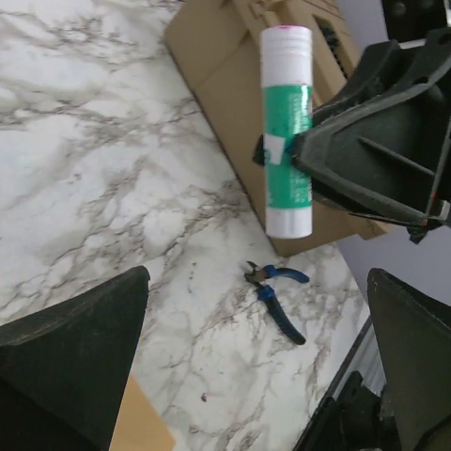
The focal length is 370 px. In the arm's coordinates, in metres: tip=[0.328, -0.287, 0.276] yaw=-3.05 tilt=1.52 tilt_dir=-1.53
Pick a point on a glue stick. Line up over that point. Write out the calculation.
Glue stick: pixel (286, 46)
Spot straight below the gripper: (28, 382)
Gap right in the image ≈ -0.038 m, after correcting for the viewing angle (in raw pixels, the point is right of the landing spot)
Gap up in the image ≈ 0.061 m
Image right, in the arm's axes = (cos(yaw), sin(yaw)) = (cos(-3.05), sin(-3.05)) = (-0.996, -0.091)
Image up, in the arm's axes = (-sin(yaw), cos(yaw)) = (0.091, -0.996)
Move = gap right · image right + gap up · image up = -0.038 · (-0.996, -0.091) + 0.061 · (0.091, -0.996) = (0.043, -0.057) m
Goal = tip + move = (0.328, -0.287) + (0.043, -0.057) = (0.371, -0.344) m
Length of the move = √(0.043² + (-0.057)²) = 0.071 m
Lined up before moving (within 0.02 m)? 0.071 ≥ 0.02, so no
